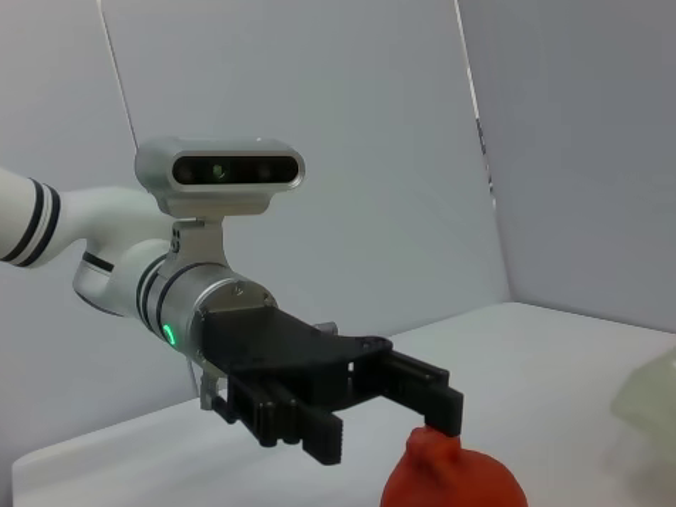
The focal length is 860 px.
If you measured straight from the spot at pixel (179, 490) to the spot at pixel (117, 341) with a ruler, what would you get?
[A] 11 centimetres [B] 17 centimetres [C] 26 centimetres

C

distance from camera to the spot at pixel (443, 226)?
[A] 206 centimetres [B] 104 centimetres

B

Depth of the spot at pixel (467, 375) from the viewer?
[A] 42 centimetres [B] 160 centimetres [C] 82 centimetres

C

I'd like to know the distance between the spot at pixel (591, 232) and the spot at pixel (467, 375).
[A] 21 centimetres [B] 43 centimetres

A

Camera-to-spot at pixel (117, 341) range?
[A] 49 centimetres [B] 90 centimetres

B

